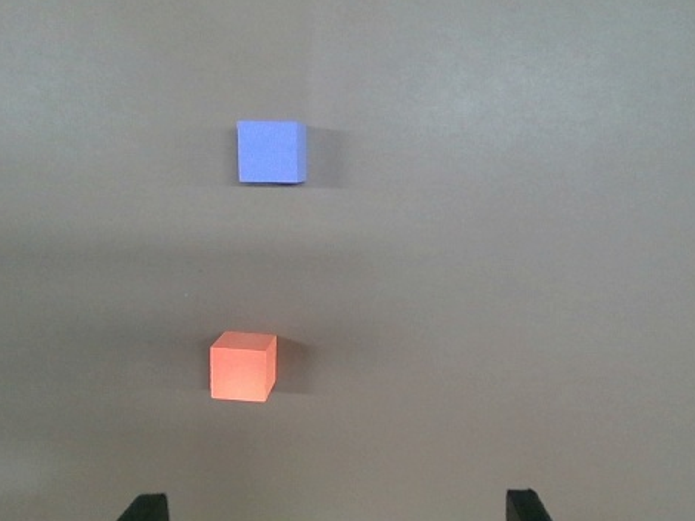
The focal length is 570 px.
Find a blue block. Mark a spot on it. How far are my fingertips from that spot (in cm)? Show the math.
Where the fingertips would meet: at (338, 501), depth ≈ 16.4 cm
Blue block: at (272, 145), depth ≈ 56.8 cm
Ahead = object depth - fingertip depth = 56.8 - 16.4 = 40.4 cm
Right of the fingertips ≈ -9.2 cm
Down from the fingertips ≈ -20.5 cm
Distance = sqrt(ahead^2 + right^2 + down^2) = sqrt(40.4^2 + (-9.2)^2 + (-20.5)^2) = 46.2 cm
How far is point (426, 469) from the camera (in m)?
0.710
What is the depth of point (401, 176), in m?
0.628
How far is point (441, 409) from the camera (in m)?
0.690
